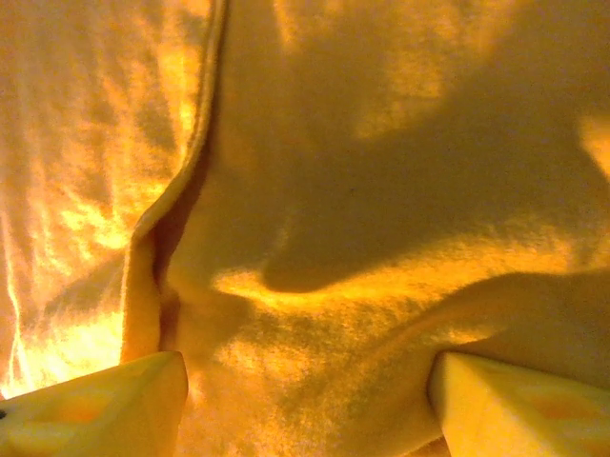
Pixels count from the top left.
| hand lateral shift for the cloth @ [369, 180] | Right: 1.3 cm |
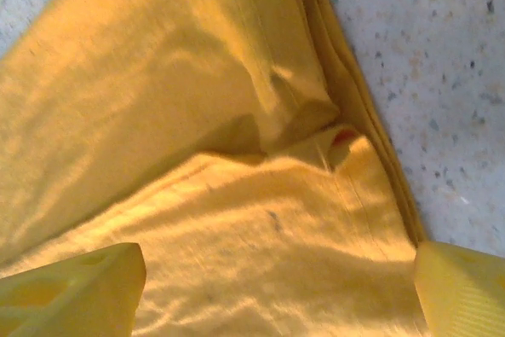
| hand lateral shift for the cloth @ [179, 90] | Left: 4.6 cm |
